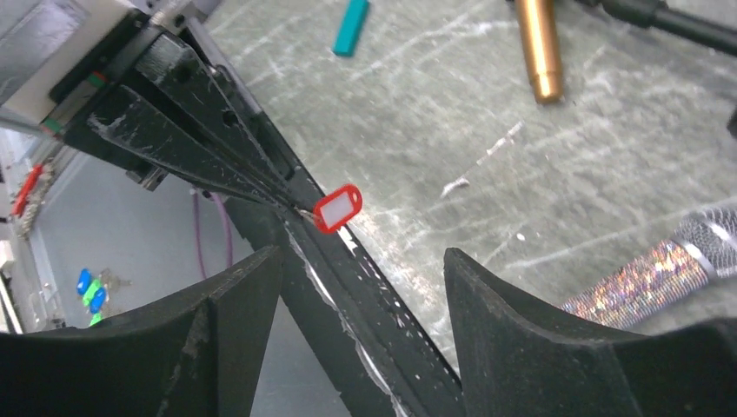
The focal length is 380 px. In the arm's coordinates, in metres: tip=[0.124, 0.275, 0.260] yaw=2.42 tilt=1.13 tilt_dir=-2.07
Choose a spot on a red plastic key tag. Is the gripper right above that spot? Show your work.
Red plastic key tag: pixel (339, 206)
Going straight down, the gripper lands at: (480, 274)
Error right in the picture ≈ -0.051 m
Error up in the picture ≈ 0.037 m
Picture right, in the arm's axes = (cos(yaw), sin(yaw)) = (cos(2.42), sin(2.42)) = (-0.751, 0.661)
Picture up, in the arm's axes = (-sin(yaw), cos(yaw)) = (-0.661, -0.751)
Move = error right · picture right + error up · picture up = -0.051 · (-0.751, 0.661) + 0.037 · (-0.661, -0.751) = (0.014, -0.061) m
New position = tip + move = (0.124, 0.275) + (0.014, -0.061) = (0.138, 0.214) m
Distance to move = √(0.014² + (-0.061)²) = 0.063 m
Lined up (within 0.02 m)? 0.063 ≥ 0.02, so no
